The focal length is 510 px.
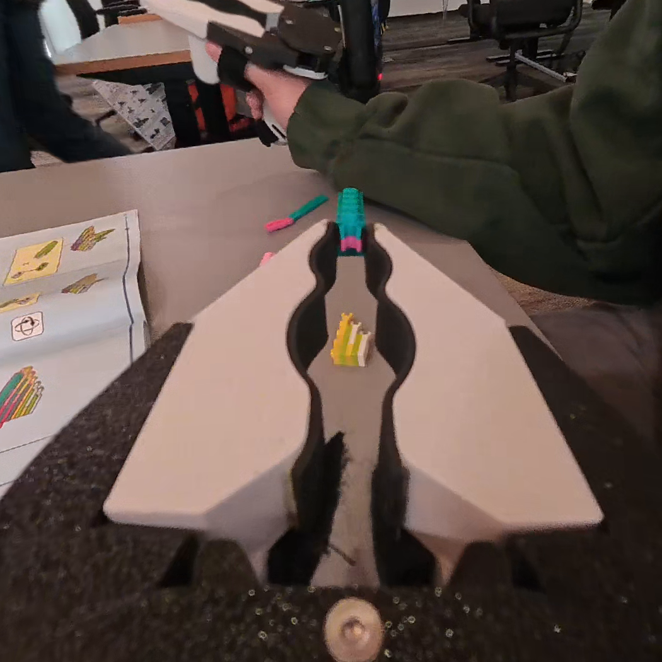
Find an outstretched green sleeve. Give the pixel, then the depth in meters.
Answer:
(451, 145), 0.344 meters

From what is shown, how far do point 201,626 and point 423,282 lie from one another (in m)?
0.073

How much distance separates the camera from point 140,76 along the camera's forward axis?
1.498m

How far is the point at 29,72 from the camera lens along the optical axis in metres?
1.166

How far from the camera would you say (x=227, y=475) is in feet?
0.235

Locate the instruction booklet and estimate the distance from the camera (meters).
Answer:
(31,296), 0.321 meters

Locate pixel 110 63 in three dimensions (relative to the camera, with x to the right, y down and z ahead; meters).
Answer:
(-0.649, -0.802, 1.441)

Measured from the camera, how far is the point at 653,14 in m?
0.261

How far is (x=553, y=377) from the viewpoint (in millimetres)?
84

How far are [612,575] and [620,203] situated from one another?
308mm

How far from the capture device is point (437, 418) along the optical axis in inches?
3.08

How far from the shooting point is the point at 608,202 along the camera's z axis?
12.18 inches

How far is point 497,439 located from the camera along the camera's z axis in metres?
0.075

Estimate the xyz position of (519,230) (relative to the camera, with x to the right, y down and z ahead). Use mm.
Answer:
(132, -74, 344)
